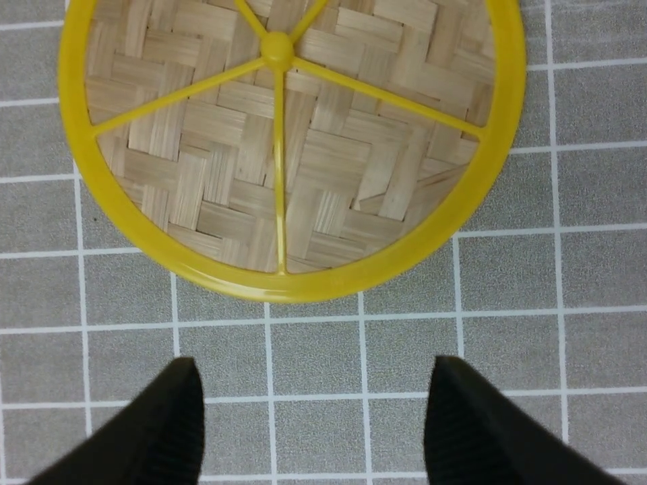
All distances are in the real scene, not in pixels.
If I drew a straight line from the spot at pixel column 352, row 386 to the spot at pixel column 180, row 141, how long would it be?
14.5 cm
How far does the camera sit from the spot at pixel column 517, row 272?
30.0 cm
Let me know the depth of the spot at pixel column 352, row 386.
30.3 cm
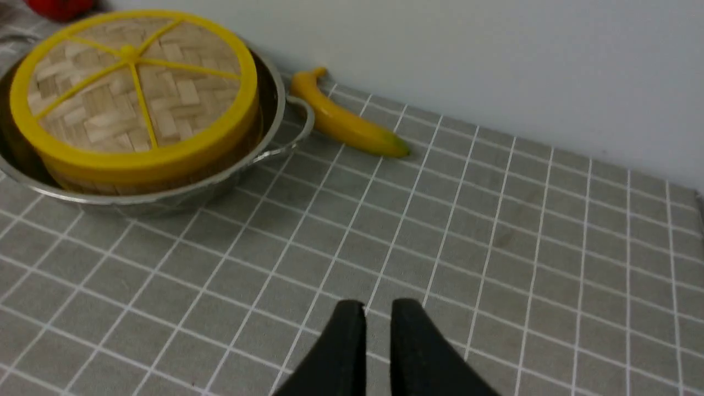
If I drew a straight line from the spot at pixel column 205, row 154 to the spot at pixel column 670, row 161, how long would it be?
51.9 cm
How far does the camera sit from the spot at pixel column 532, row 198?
55.6 cm
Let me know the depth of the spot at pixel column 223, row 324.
42.8 cm
